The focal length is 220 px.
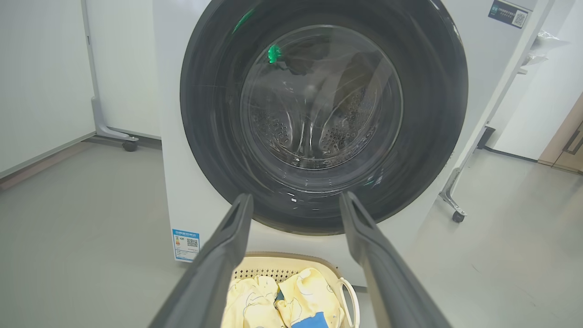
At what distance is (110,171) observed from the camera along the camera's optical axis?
0.859 meters

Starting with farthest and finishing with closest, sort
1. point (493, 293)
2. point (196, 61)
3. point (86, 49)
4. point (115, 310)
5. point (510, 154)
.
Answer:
1. point (510, 154)
2. point (86, 49)
3. point (493, 293)
4. point (115, 310)
5. point (196, 61)

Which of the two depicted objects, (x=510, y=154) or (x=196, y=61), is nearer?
(x=196, y=61)

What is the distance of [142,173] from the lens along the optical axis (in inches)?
34.95

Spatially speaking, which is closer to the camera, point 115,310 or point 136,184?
point 115,310

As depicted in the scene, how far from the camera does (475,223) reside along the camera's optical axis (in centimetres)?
92.2

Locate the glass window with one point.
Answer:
(319, 95)

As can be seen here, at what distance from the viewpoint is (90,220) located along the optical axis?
63.3 cm

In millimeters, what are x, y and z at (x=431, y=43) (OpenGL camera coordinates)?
(185, 150, -292)

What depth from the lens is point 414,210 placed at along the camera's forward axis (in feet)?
1.478

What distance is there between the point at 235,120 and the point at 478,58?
1.281 ft

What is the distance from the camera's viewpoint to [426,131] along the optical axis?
1.135 feet

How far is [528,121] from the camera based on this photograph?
6.391 ft

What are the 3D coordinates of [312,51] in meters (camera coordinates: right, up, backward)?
(0.033, 0.166, -0.351)

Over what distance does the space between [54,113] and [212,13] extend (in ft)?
3.106

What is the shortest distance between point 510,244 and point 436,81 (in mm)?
933

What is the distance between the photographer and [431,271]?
0.655 metres

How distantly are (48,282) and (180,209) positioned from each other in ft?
1.165
